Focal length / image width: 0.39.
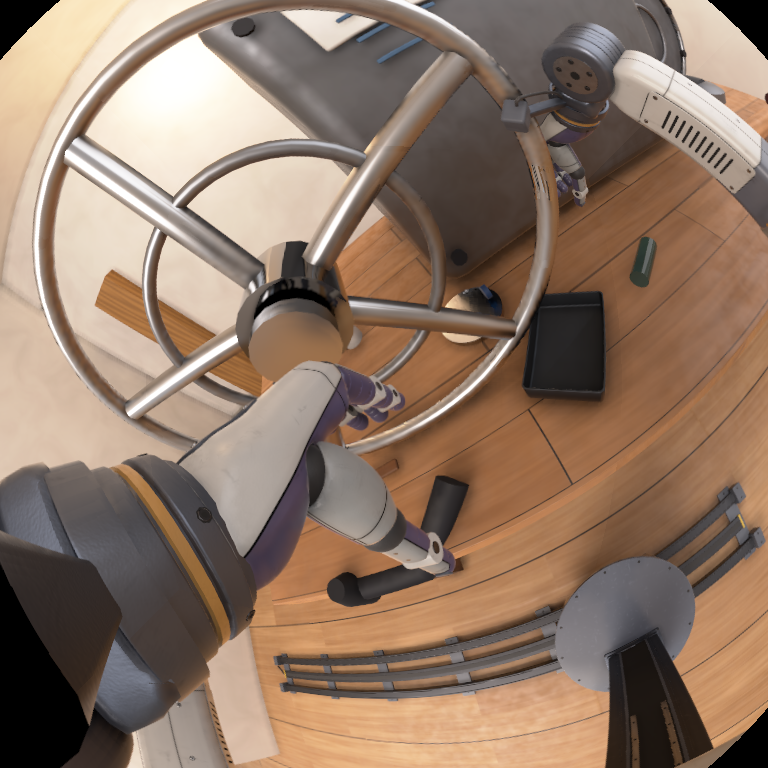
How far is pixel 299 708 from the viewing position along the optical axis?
1.074m

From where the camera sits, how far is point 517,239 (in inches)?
21.95

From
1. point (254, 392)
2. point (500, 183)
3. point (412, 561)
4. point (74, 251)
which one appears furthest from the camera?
point (254, 392)

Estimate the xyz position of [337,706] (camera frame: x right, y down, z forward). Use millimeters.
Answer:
(-262, 1816, 990)

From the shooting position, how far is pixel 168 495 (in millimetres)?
52

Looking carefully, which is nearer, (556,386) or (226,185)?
(556,386)

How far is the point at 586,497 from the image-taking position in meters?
0.926

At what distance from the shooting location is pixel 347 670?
3.617ft

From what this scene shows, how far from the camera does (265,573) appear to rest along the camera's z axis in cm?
6.6

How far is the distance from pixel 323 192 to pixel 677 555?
2586mm

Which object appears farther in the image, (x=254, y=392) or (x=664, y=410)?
(x=254, y=392)

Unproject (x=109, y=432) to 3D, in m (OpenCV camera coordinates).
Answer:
(-2.139, 0.378, 1.652)

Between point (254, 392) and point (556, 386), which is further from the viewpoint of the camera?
point (254, 392)

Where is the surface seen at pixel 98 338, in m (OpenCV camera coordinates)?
(-2.516, -0.401, 1.804)

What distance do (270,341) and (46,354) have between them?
2.869 m

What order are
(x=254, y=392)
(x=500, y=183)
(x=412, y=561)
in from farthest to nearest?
(x=254, y=392)
(x=500, y=183)
(x=412, y=561)

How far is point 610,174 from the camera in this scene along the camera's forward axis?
0.451 m

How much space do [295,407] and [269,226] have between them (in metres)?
2.085

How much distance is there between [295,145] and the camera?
0.176 metres

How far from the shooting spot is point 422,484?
0.464 m

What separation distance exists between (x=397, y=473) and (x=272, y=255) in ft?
1.281

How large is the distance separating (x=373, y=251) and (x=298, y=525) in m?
0.959

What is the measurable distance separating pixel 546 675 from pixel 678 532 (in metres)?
0.726
